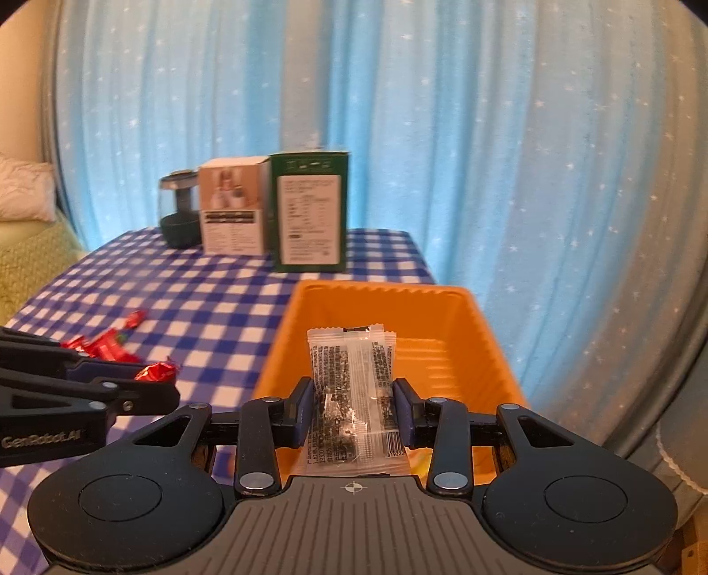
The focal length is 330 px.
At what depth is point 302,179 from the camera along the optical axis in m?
0.478

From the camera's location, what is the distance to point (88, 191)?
41.38 inches

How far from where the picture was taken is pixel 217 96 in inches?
28.70

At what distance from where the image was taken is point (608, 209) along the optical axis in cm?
63.9

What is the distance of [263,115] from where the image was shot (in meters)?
0.796

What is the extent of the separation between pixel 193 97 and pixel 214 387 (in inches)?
34.70

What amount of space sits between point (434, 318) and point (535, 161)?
526 millimetres

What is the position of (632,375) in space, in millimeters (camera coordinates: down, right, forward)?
(218, 876, 746)

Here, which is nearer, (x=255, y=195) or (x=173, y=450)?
(x=173, y=450)

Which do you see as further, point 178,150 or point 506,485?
point 178,150

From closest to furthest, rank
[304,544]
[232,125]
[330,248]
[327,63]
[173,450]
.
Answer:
[304,544] → [173,450] → [330,248] → [327,63] → [232,125]

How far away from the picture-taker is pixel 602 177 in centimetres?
59.9

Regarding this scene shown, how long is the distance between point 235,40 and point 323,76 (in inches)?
12.45

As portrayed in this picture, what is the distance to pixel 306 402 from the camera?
109mm

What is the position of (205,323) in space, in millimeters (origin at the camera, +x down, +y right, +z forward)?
(23, -200, 417)

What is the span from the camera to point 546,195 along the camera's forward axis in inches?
25.76

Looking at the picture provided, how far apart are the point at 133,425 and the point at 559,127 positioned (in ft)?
3.012

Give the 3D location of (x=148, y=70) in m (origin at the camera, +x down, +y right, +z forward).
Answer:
(-0.769, -0.667, 0.718)

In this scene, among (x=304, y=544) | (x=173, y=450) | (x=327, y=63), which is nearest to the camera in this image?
(x=304, y=544)

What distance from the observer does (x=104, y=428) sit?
0.089 m

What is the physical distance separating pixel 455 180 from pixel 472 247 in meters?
0.178

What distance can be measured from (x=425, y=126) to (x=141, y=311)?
0.669 m

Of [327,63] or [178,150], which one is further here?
[178,150]
